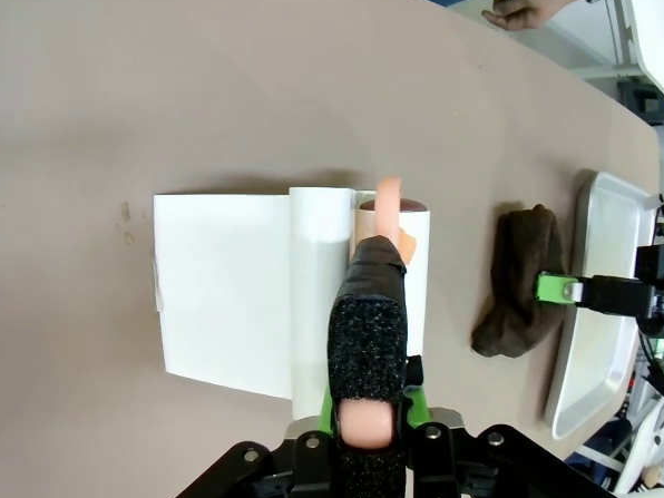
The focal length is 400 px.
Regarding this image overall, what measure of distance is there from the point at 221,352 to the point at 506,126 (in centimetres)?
31.5

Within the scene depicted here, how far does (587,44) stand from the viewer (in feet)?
6.67

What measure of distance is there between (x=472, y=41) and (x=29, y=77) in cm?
33.7

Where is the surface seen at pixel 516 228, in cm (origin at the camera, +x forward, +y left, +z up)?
(34.3, -16.8, 1.9)

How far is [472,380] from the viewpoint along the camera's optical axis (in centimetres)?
37.1

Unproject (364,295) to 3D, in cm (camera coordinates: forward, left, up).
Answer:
(9.6, -0.8, -1.1)

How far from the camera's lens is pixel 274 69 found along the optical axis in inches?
9.04

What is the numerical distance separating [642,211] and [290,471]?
0.73 meters

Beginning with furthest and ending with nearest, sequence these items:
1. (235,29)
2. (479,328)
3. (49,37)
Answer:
1. (479,328)
2. (235,29)
3. (49,37)

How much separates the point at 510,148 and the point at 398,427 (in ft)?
1.08

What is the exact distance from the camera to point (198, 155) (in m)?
0.21

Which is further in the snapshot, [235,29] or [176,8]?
[235,29]

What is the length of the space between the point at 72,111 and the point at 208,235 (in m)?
0.10

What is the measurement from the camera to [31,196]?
17.1cm

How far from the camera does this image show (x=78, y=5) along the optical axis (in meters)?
0.16

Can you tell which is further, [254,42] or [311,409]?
[254,42]

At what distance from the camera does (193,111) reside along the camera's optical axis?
210mm

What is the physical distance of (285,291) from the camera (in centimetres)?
18.6

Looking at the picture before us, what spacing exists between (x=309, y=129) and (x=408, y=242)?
0.324ft

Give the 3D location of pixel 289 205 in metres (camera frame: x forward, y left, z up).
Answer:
(0.181, 0.019, 0.020)

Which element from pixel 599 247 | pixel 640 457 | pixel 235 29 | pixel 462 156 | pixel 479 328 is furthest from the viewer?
pixel 640 457

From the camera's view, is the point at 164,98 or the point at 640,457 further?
the point at 640,457

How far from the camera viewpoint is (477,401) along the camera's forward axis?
38.2cm
